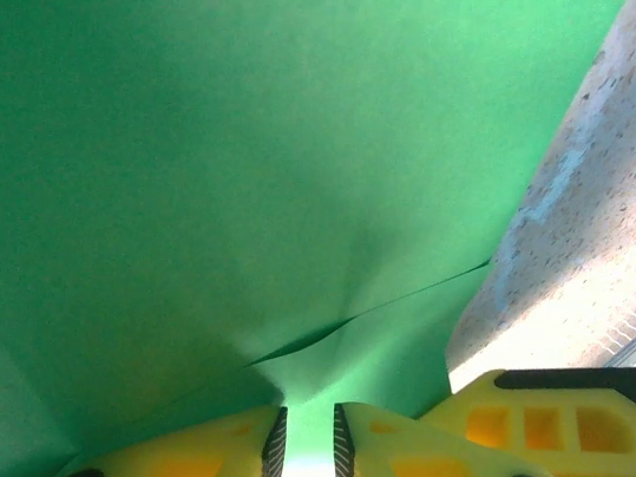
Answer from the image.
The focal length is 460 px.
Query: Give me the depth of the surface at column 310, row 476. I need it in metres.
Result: 0.121m
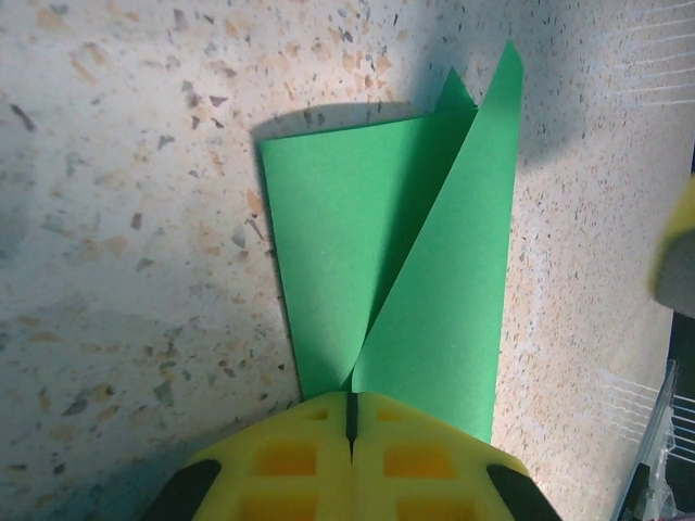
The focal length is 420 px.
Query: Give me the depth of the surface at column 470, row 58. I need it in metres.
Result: 0.117m
